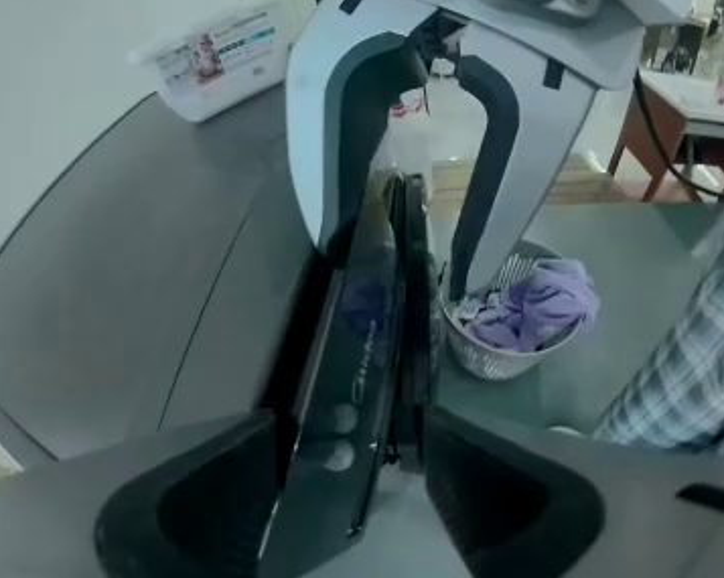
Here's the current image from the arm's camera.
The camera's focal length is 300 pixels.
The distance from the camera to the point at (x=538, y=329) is 75.5 cm.
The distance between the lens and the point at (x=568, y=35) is 7.1 cm.
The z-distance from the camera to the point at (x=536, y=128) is 8.5 cm.
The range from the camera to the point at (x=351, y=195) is 12.5 cm.
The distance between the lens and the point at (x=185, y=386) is 11.3 cm.
